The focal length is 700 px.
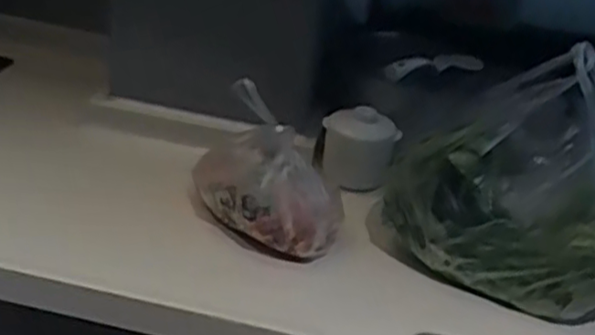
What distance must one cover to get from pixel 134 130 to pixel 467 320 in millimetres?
652

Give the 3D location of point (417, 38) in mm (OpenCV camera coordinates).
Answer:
(218, -235, 1262)

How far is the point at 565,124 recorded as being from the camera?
809 mm

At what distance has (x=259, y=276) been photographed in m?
0.874

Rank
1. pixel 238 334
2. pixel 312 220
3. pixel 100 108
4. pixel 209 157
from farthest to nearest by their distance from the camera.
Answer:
1. pixel 100 108
2. pixel 209 157
3. pixel 312 220
4. pixel 238 334

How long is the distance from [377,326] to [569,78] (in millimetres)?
362

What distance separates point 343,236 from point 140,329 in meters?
0.280

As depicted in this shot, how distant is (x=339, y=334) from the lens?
0.756 m

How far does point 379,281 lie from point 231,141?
295 millimetres

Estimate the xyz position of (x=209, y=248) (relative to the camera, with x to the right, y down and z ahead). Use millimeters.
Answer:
(-118, 109, 939)

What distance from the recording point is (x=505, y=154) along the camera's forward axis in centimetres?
82.4

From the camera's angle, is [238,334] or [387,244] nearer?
[238,334]

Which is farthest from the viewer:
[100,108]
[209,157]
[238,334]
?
[100,108]

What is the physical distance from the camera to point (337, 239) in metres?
0.906

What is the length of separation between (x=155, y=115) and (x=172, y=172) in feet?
0.385

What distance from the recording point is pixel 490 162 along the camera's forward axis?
2.684ft

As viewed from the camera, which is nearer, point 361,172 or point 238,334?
point 238,334

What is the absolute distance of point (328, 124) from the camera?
3.478 ft

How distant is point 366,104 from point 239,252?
30.7 cm

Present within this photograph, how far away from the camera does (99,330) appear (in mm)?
830

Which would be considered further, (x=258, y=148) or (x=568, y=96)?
(x=258, y=148)

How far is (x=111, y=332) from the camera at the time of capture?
826mm

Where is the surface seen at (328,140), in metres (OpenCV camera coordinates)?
(0.048, -0.042, 1.066)
